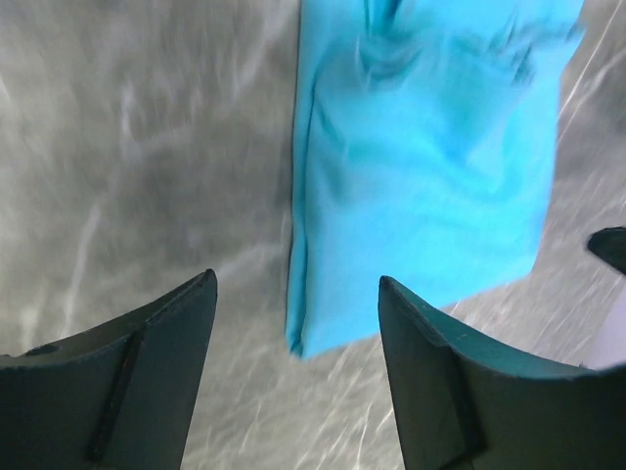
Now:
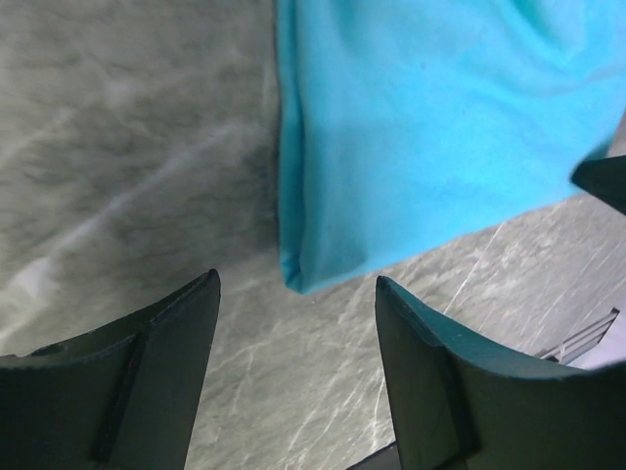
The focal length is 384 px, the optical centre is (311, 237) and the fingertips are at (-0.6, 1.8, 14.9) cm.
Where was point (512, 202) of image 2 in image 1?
[461, 287]
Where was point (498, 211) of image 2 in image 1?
[454, 293]
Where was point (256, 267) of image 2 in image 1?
[268, 336]
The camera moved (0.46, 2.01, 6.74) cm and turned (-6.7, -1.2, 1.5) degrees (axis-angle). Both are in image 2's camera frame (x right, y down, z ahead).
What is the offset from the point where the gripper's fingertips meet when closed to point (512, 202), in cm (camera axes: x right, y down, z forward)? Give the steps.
Match in image 1: (461, 287)
Lens distortion: small
Without the rotation = (461, 287) rotated by (6.7, 1.2, -1.5) degrees = (470, 238)
Parallax in x = 470 - 512 = -42 px
Pixels from centre = 470 - 311 = 159 px
Depth = (focal length * move right - pixels from centre * move ahead) / parallax = (384 * 0.46 - 159 * 6.74) / (-42) = (176.64 - 1071.66) / (-42) = -895.02 / (-42) = 21.3 cm
Right of the camera = (x - centre x) * depth / focal length = (512 - 311) * 21.3 / 384 = 11.1 cm
Down from the camera = (y - centre y) * depth / focal length = (202 - 237) * 21.3 / 384 = -1.9 cm
Offset = (right, down, depth) - fingertips = (11.1, -1.9, 21.3) - (-0.6, 1.8, 14.9) = (11.7, -3.7, 6.4) cm
Between the fingers? no
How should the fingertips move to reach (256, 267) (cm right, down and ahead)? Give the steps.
Match in image 1: (268, 336)
Lens distortion: small
Without the rotation = (268, 336) rotated by (6.7, 1.2, -1.5) degrees = (279, 290)
Parallax in x = 279 - 256 = 23 px
Pixels from centre = 279 - 311 = -32 px
Depth = (focal length * move right - pixels from centre * move ahead) / parallax = (384 * 0.46 - (-32) * 6.74) / 23 = (176.64 - (-215.68)) / 23 = 392.32 / 23 = 17.1 cm
Right of the camera = (x - centre x) * depth / focal length = (256 - 311) * 17.1 / 384 = -2.4 cm
Down from the camera = (y - centre y) * depth / focal length = (267 - 237) * 17.1 / 384 = 1.3 cm
Offset = (right, down, depth) - fingertips = (-2.4, 1.3, 17.1) - (-0.6, 1.8, 14.9) = (-1.8, -0.5, 2.2) cm
Between the fingers? no
